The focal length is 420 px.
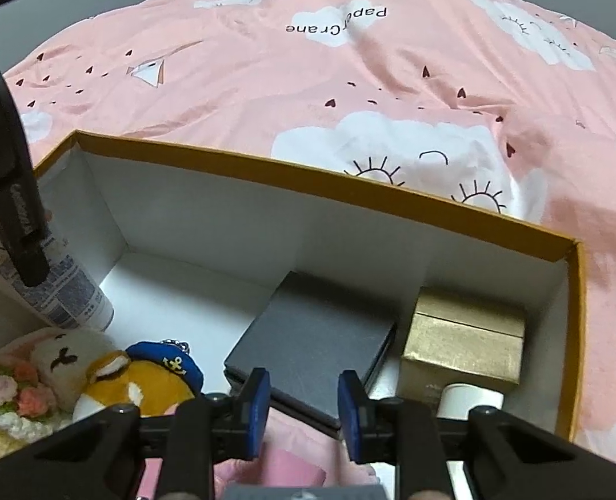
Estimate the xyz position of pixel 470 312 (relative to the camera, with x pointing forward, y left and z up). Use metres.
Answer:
(0.201, -0.080, -0.030)

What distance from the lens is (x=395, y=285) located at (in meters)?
0.229

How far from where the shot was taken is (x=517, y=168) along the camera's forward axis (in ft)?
1.058

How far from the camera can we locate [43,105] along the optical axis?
480 millimetres

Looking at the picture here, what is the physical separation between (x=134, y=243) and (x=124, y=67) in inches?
14.81

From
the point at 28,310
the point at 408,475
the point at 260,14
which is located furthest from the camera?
the point at 260,14

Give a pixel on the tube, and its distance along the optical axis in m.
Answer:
(56, 287), 0.228 m

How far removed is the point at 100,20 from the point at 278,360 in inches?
30.13

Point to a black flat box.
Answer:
(313, 357)

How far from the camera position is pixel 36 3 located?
114.0 cm

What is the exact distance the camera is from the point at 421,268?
0.211m

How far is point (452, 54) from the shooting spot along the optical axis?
494 mm

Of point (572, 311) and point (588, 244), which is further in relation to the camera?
point (588, 244)

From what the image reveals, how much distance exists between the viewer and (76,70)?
0.556 metres

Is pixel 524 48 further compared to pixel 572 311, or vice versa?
pixel 524 48

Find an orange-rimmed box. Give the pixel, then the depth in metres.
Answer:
(434,200), 0.179 metres

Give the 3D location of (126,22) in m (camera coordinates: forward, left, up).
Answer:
(0.670, 0.334, 0.429)

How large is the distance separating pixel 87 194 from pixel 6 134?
0.488 ft

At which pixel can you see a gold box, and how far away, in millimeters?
(461, 344), 191 millimeters

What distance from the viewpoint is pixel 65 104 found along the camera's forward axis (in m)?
0.474

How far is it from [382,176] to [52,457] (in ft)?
0.998
